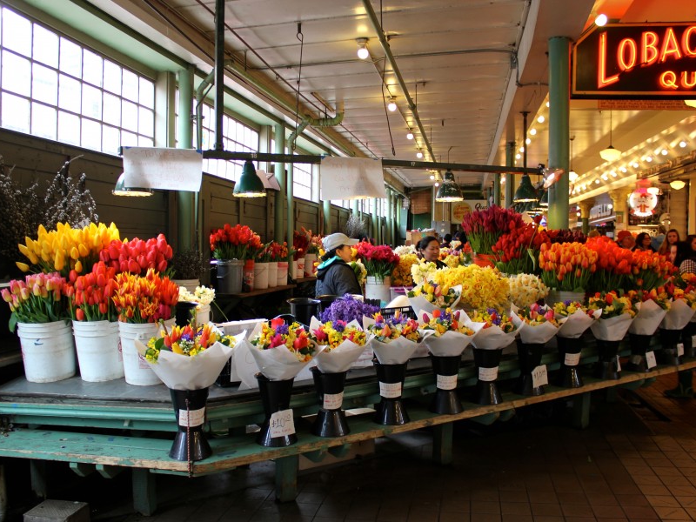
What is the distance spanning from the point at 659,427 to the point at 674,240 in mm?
4101

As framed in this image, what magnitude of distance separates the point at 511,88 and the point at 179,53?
14.5 ft

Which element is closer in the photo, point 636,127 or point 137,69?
point 137,69

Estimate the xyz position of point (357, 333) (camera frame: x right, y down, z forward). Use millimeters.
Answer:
(40, 316, 2279)

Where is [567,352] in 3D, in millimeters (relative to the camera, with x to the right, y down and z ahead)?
(1316, 550, 3134)

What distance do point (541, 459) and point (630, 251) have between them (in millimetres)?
1492

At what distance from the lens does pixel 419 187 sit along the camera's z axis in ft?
69.2

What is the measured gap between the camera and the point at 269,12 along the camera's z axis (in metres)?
5.46

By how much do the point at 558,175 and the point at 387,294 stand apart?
60.9 inches

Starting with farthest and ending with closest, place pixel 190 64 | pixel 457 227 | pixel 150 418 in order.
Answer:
1. pixel 457 227
2. pixel 190 64
3. pixel 150 418

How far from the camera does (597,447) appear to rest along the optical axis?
11.2 ft

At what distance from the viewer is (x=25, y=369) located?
7.95ft

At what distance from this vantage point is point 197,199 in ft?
20.6

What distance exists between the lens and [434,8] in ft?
17.8

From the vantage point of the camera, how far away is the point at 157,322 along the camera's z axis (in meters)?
2.29

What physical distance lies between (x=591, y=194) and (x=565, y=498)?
18985mm

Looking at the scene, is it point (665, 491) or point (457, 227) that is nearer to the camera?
point (665, 491)

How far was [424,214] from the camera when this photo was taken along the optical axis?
22.9 metres

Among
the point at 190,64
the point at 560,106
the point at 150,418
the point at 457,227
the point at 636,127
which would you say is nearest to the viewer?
the point at 150,418

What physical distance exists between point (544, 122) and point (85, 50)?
8368mm

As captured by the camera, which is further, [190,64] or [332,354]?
[190,64]

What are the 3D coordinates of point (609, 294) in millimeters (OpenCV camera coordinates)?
(1569, 201, 3138)

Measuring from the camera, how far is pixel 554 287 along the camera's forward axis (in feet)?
11.1
